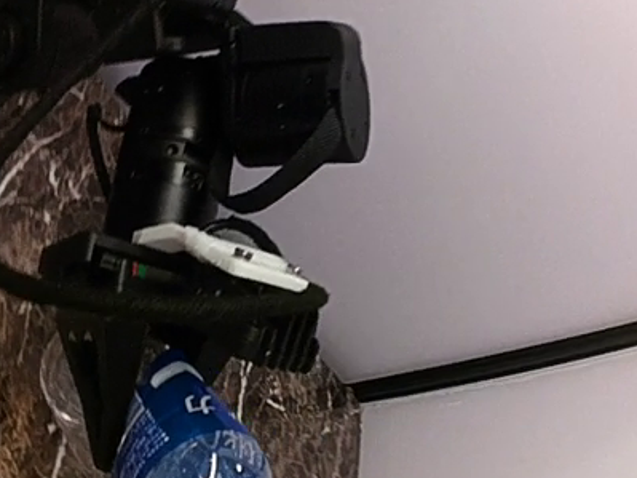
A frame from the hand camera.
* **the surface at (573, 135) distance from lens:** 54.6 centimeters
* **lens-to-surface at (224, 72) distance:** 25.1 centimeters
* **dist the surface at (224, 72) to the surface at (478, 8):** 31.9 centimeters
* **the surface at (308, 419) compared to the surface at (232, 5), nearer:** the surface at (232, 5)
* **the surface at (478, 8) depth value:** 46.7 centimeters
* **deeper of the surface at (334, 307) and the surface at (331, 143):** the surface at (334, 307)
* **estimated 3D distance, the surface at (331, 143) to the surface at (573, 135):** 41.6 centimeters
